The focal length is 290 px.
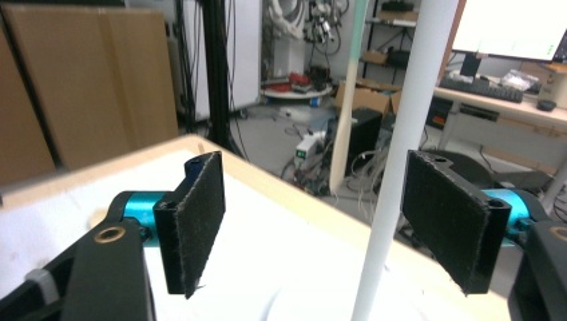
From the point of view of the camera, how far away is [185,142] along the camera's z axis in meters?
0.798

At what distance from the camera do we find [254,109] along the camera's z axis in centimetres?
291.4

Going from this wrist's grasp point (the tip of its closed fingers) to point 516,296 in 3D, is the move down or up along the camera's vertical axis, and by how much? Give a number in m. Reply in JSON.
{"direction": "down", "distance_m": 0.024}

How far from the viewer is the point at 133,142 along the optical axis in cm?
195.9

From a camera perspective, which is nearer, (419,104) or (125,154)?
(419,104)

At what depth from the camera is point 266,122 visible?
264.3 centimetres

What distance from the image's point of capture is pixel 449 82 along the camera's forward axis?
1.436 meters

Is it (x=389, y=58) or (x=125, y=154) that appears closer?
(x=125, y=154)

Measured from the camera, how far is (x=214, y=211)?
0.093 m

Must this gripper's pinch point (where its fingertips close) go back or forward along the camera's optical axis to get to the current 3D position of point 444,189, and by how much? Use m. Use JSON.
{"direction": "back", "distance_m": 0.034}

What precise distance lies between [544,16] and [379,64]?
1.726 metres

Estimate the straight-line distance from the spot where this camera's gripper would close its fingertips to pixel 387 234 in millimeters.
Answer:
159

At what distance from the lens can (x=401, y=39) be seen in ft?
9.580

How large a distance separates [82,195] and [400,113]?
593 millimetres

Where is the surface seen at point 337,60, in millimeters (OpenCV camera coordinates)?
(626, -1152, 3387)

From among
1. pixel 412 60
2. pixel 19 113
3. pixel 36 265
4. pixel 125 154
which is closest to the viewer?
pixel 412 60

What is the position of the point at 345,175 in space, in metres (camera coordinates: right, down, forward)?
(0.394, 0.104, 1.862)

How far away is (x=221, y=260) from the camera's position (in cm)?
43.2

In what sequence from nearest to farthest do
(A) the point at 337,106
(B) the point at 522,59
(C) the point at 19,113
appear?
(B) the point at 522,59, (C) the point at 19,113, (A) the point at 337,106

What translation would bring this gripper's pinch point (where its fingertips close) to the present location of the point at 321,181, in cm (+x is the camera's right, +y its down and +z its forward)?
(22.0, 12.5, 165.8)

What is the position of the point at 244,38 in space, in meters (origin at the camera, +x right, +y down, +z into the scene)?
(-0.323, -0.984, 2.348)

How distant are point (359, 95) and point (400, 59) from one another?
615 millimetres

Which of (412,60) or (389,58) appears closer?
(412,60)

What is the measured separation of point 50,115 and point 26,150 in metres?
0.247

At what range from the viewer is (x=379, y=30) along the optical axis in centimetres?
304.5

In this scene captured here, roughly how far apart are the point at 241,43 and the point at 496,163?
2.125 metres

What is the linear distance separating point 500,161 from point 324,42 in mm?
1879
